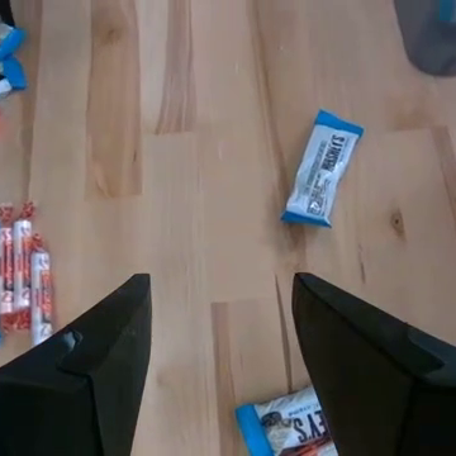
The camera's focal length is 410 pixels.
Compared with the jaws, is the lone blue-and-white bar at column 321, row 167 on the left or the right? Looks like right.
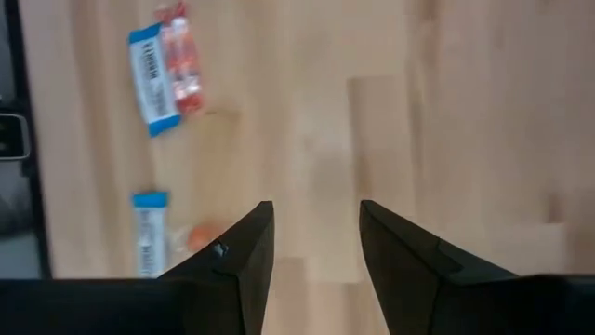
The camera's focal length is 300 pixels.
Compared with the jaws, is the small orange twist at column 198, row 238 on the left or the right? Looks like left.
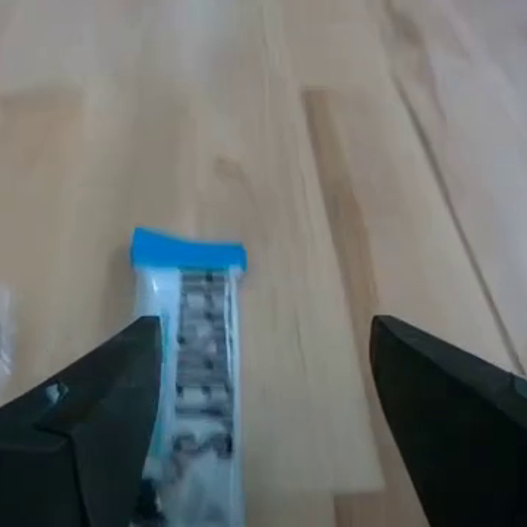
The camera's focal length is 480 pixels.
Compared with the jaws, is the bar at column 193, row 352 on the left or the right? Looks like left.
